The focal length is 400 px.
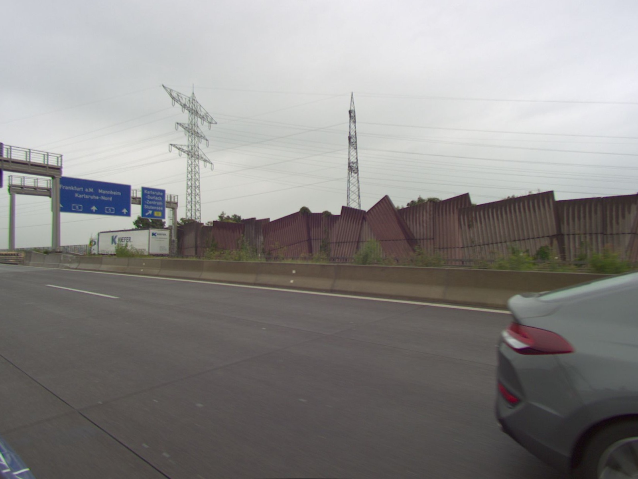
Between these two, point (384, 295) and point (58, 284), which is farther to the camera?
point (58, 284)

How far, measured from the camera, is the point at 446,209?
3204 centimetres

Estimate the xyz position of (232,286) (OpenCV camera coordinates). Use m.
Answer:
(-3.06, 1.60, 13.90)

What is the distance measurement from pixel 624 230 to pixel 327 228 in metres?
23.0

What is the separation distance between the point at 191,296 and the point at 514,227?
24837mm

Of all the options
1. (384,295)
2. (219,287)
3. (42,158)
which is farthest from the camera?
(42,158)

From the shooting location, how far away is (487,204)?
29918 millimetres

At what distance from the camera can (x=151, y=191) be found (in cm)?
5343

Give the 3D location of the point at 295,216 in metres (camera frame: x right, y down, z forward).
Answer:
(-2.53, -2.40, 42.13)

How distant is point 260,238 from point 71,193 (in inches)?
904

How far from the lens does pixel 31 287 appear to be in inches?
561

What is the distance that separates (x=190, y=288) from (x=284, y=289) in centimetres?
324

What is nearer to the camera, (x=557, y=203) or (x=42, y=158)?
(x=557, y=203)

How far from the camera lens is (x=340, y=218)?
38222 millimetres

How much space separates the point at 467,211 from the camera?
101 ft

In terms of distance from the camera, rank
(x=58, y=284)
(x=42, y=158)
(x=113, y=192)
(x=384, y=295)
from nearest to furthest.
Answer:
(x=384, y=295) < (x=58, y=284) < (x=42, y=158) < (x=113, y=192)

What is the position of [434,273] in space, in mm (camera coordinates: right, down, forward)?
(2933, 833, 10211)

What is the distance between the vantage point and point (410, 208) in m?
33.9

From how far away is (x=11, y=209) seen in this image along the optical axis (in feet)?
136

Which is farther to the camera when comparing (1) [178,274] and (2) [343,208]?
(2) [343,208]

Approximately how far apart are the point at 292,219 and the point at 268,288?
29501 millimetres

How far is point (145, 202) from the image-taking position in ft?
173

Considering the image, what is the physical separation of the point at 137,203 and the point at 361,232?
32096 mm
